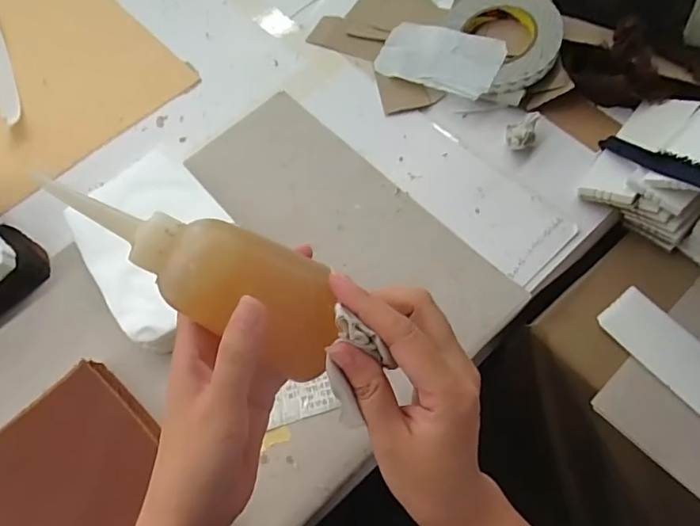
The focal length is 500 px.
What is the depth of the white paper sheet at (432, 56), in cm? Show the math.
Edge pixels: (384, 42), (497, 72)
Physical size: about 13.2 cm
Apparent size = sqrt((497 - 384)^2 + (72 - 42)^2) = 117 px
Distance from the camera = focal length * physical size / apparent size = 500 * 13.2 / 117 = 56.4 cm
